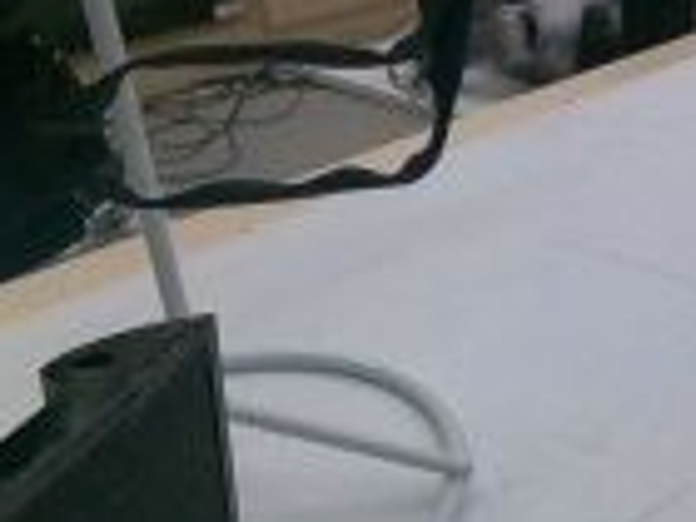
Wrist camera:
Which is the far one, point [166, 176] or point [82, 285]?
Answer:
point [166, 176]
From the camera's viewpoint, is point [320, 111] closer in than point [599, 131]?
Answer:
no
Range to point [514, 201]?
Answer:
about 464 millimetres
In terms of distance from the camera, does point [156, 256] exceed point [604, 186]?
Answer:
no
